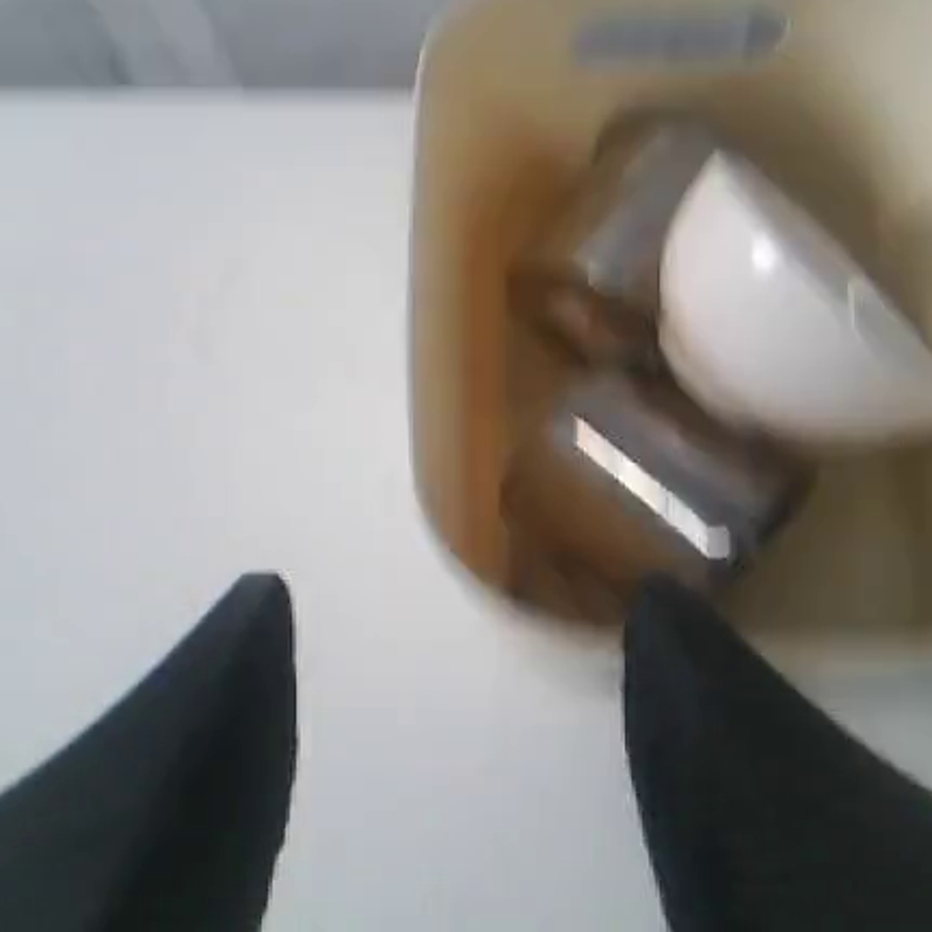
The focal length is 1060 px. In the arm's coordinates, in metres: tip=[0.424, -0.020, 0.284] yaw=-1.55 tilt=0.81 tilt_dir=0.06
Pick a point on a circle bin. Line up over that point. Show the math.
Circle bin: pixel (842, 65)
Spot straight below the gripper: (479, 809)
Offset right in the image ≈ 0.132 m
Offset up in the image ≈ 0.239 m
Image right, in the arm's axes = (cos(yaw), sin(yaw)) = (cos(-1.55), sin(-1.55)) = (0.021, -1.000)
Image up, in the arm's axes = (-sin(yaw), cos(yaw)) = (1.000, 0.021)
Move = offset right · image right + offset up · image up = 0.132 · (0.021, -1.000) + 0.239 · (1.000, 0.021) = (0.242, -0.127) m
Goal = tip + move = (0.424, -0.020) + (0.242, -0.127) = (0.666, -0.147) m
Length of the move = √(0.242² + (-0.127)²) = 0.273 m
Lined up to begin with (within 0.02 m)? 0.273 ≥ 0.02, so no
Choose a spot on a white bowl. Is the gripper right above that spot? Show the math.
White bowl: pixel (783, 338)
Spot straight below the gripper: (479, 809)
Offset right in the image ≈ 0.091 m
Offset up in the image ≈ 0.120 m
Image right, in the arm's axes = (cos(yaw), sin(yaw)) = (cos(-1.55), sin(-1.55)) = (0.021, -1.000)
Image up, in the arm's axes = (-sin(yaw), cos(yaw)) = (1.000, 0.021)
Move = offset right · image right + offset up · image up = 0.091 · (0.021, -1.000) + 0.120 · (1.000, 0.021) = (0.122, -0.088) m
Goal = tip + move = (0.424, -0.020) + (0.122, -0.088) = (0.546, -0.108) m
Length of the move = √(0.122² + (-0.088)²) = 0.150 m
Lined up (within 0.02 m)? 0.150 ≥ 0.02, so no
